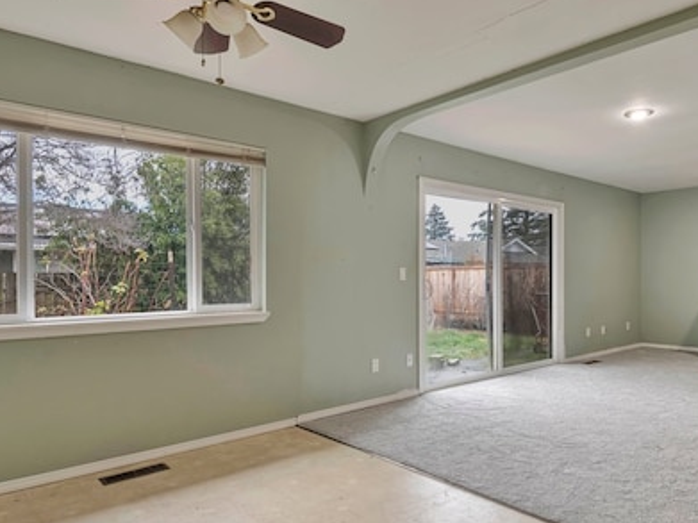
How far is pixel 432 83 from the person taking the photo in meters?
3.36

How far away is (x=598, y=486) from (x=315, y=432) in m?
1.96

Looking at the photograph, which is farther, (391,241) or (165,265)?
(391,241)

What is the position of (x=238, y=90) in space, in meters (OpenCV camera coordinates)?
(-0.72, -1.17, 3.73)

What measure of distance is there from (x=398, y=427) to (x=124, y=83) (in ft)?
9.23

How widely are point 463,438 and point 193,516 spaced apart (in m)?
1.70

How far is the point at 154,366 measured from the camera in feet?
11.0

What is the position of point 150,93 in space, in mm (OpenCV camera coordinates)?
(-1170, -1020, 3412)

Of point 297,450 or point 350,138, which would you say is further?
point 350,138

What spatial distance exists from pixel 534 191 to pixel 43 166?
15.3 feet

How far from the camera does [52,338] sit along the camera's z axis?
3089 mm

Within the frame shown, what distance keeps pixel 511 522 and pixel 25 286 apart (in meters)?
2.83

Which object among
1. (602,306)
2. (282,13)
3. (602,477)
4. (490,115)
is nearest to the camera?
(282,13)

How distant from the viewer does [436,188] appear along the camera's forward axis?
15.9 ft

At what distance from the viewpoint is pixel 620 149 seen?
4.80 metres

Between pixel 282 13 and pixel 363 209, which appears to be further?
pixel 363 209

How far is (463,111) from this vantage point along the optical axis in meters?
3.98

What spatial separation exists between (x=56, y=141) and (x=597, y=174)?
5.54 metres

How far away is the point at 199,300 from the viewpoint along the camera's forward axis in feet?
11.9

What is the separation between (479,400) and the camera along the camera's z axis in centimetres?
425

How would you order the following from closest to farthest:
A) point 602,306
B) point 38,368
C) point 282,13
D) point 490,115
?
point 282,13 < point 38,368 < point 490,115 < point 602,306

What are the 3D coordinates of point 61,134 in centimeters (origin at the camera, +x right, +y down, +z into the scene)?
(-156, -70, 319)

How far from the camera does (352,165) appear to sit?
4.28m
